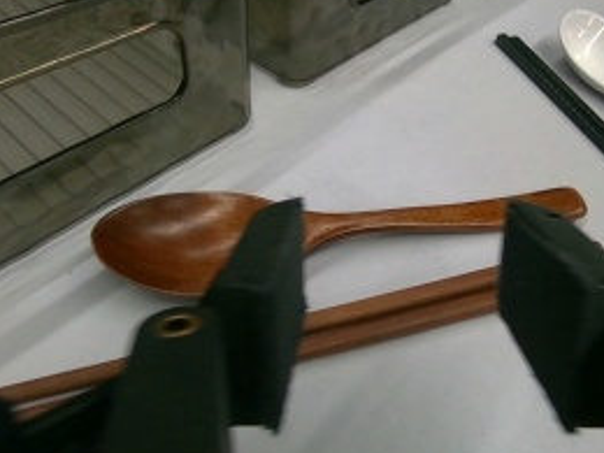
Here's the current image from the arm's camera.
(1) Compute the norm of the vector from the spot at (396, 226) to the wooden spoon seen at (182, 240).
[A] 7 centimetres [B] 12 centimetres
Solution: [A] 7 centimetres
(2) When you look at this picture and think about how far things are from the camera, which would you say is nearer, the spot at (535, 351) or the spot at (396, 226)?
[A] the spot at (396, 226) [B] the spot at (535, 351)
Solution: [B] the spot at (535, 351)
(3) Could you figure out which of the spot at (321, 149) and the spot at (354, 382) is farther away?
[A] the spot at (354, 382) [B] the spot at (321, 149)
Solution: [B] the spot at (321, 149)
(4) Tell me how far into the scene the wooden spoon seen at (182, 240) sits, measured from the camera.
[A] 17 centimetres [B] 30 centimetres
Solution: [A] 17 centimetres
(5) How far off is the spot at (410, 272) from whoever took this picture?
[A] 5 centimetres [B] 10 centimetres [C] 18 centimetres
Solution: [C] 18 centimetres
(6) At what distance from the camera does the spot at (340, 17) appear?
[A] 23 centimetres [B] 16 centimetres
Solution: [A] 23 centimetres
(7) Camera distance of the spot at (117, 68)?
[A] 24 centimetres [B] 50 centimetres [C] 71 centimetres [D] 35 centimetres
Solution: [A] 24 centimetres
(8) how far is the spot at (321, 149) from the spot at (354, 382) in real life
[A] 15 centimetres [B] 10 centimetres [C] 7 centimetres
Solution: [B] 10 centimetres
